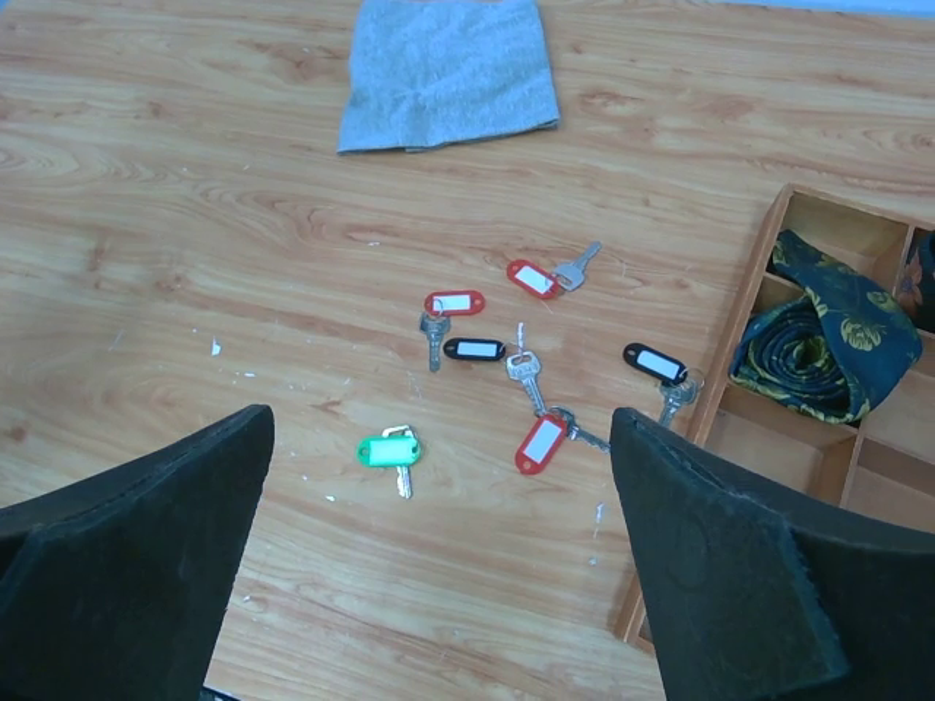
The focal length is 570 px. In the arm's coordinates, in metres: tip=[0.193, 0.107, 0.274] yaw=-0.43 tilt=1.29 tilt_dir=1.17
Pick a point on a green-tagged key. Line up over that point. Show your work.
Green-tagged key: pixel (390, 451)
Spot straight below the gripper: (491, 534)
Error right in the picture ≈ -0.071 m
Error up in the picture ≈ 0.057 m
Picture right, in the arm's axes = (cos(yaw), sin(yaw)) = (cos(-0.43), sin(-0.43)) = (0.909, -0.417)
Picture up, in the arm's axes = (-sin(yaw), cos(yaw)) = (0.417, 0.909)
Move = error right · picture right + error up · picture up = -0.071 · (0.909, -0.417) + 0.057 · (0.417, 0.909) = (-0.041, 0.081) m
New position = tip + move = (0.193, 0.107) + (-0.041, 0.081) = (0.152, 0.188) m
Distance to move = √((-0.041)² + 0.081²) = 0.091 m
Already lined up (within 0.02 m)? 0.091 ≥ 0.02, so no
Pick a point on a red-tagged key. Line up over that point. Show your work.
Red-tagged key: pixel (541, 441)
Spot straight below the gripper: (491, 534)
Error right in the picture ≈ 0.037 m
Error up in the picture ≈ 0.062 m
Picture right, in the arm's axes = (cos(yaw), sin(yaw)) = (cos(-0.43), sin(-0.43)) = (0.909, -0.417)
Picture up, in the arm's axes = (-sin(yaw), cos(yaw)) = (0.417, 0.909)
Move = error right · picture right + error up · picture up = 0.037 · (0.909, -0.417) + 0.062 · (0.417, 0.909) = (0.059, 0.041) m
New position = tip + move = (0.193, 0.107) + (0.059, 0.041) = (0.252, 0.148) m
Distance to move = √(0.059² + 0.041²) = 0.072 m
Already lined up (within 0.02 m)? 0.072 ≥ 0.02, so no
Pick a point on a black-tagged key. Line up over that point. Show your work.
Black-tagged key: pixel (475, 351)
Spot straight below the gripper: (491, 534)
Error right in the picture ≈ -0.009 m
Error up in the picture ≈ 0.135 m
Picture right, in the arm's axes = (cos(yaw), sin(yaw)) = (cos(-0.43), sin(-0.43)) = (0.909, -0.417)
Picture up, in the arm's axes = (-sin(yaw), cos(yaw)) = (0.417, 0.909)
Move = error right · picture right + error up · picture up = -0.009 · (0.909, -0.417) + 0.135 · (0.417, 0.909) = (0.048, 0.126) m
New position = tip + move = (0.193, 0.107) + (0.048, 0.126) = (0.241, 0.233) m
Distance to move = √(0.048² + 0.126²) = 0.135 m
Already lined up (within 0.02 m)? 0.135 ≥ 0.02, so no
